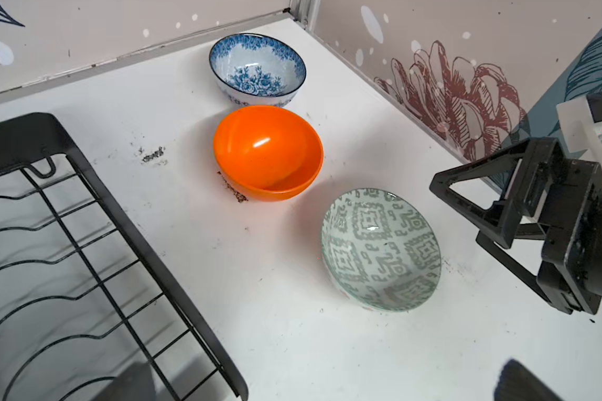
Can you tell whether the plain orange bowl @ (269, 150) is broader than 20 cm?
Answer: No.
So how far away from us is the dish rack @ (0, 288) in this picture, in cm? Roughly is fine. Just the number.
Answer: 28
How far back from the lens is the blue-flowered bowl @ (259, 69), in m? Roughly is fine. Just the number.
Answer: 0.49
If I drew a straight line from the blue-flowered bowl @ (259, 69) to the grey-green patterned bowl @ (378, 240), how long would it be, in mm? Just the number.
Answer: 274
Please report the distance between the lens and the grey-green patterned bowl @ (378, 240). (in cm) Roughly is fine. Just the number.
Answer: 38
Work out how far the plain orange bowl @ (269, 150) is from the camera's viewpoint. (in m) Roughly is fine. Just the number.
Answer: 0.40
